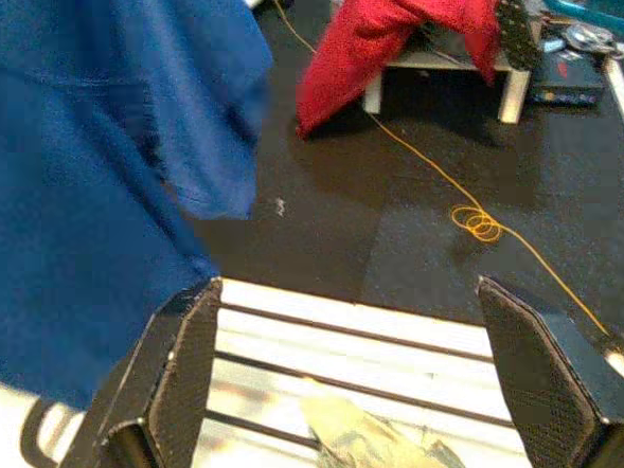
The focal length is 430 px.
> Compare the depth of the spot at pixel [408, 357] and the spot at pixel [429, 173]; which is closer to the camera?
The spot at pixel [408, 357] is closest.
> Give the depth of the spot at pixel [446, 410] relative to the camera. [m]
0.796 m, roughly.
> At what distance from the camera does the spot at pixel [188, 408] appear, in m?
0.082 m or so.
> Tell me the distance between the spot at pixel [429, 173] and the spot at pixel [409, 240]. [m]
The distance is about 0.267 m.
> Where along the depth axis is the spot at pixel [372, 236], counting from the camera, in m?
It's roughly 1.087 m from the lens.
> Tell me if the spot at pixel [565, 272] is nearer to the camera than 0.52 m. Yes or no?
No
